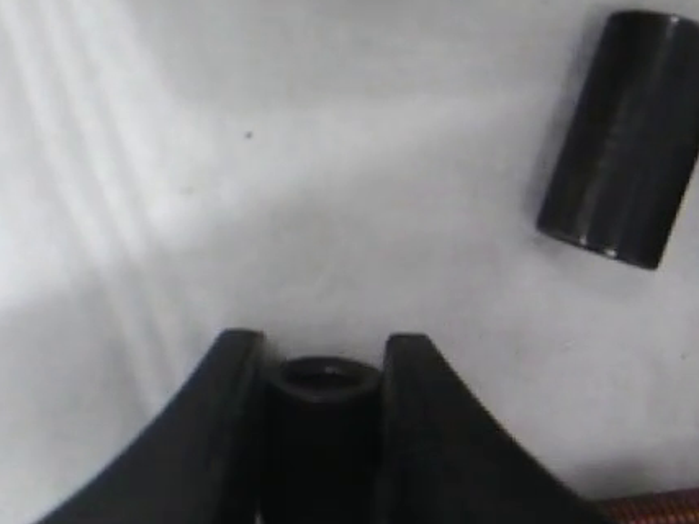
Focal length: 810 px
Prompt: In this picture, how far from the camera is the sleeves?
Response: ~11.0cm

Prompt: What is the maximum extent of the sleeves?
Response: ~3.4cm

